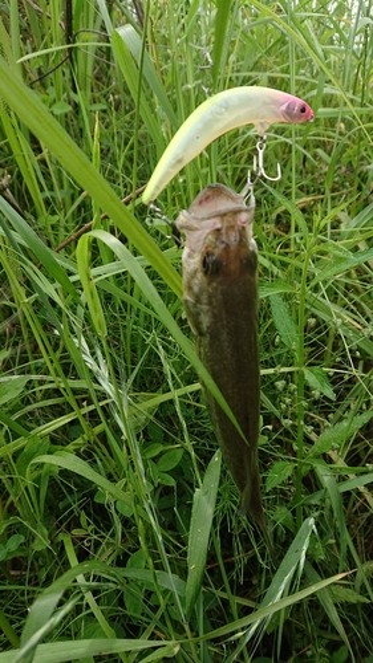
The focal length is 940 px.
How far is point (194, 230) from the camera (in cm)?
55.1
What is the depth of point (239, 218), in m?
0.547
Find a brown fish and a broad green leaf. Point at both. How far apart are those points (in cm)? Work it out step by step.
Brown fish: pixel (227, 325), depth ~ 57.3 cm
Broad green leaf: pixel (201, 529), depth ~ 67.8 cm
Offset in the image plane ~ 14.8 cm
Depth offset = 67.8 - 57.3 = 10.5 cm
Straight-line distance = sqrt(offset in the image plane**2 + depth offset**2) = sqrt(14.8**2 + 10.5**2) = 18.1 cm
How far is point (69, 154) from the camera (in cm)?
49.7
